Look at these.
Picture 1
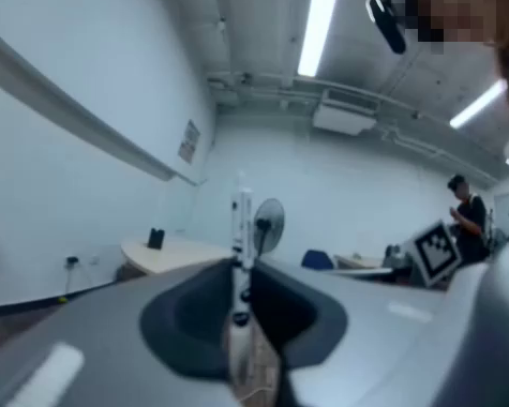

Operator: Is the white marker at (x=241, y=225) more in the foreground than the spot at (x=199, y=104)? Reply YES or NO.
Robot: YES.
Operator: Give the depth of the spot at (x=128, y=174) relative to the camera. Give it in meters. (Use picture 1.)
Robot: 1.27
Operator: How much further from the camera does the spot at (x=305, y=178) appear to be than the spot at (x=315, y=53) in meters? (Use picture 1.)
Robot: 1.38
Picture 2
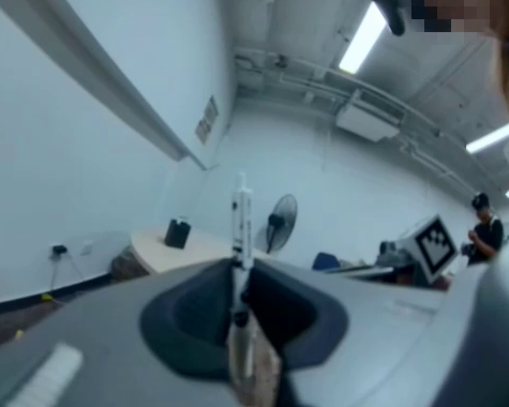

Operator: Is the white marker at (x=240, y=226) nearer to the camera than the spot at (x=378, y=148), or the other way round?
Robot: white marker at (x=240, y=226)
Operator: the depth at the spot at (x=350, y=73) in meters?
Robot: 1.55
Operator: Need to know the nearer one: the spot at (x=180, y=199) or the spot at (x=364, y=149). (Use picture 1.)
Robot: spot at (x=180, y=199)
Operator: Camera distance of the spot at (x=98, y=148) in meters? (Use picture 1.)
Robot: 0.86
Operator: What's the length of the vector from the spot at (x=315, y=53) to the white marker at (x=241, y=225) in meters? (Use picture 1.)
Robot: 2.03
